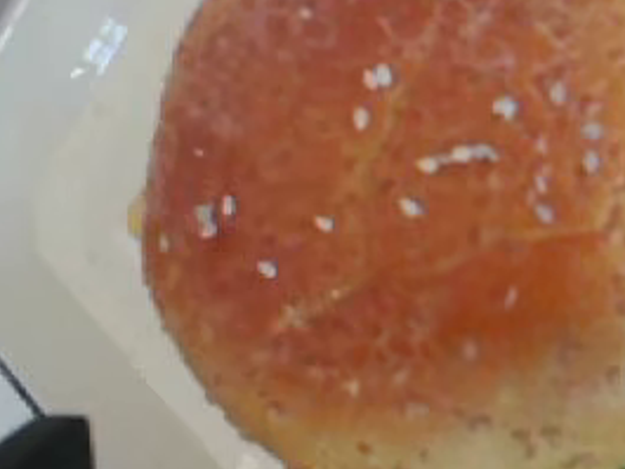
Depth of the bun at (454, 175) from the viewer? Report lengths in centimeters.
Around 12.1 cm.
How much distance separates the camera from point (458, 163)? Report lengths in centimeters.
Roughly 12.1 cm.
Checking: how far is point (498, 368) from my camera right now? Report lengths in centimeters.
It's about 12.1 cm away.
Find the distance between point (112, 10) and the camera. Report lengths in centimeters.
About 27.0 cm from the camera.
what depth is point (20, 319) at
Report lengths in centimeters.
Maybe 27.1 cm.
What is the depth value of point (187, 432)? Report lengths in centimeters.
Roughly 26.0 cm.
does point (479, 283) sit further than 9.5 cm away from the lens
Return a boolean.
true
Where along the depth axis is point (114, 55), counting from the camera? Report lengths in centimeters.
Looks like 27.5 cm.
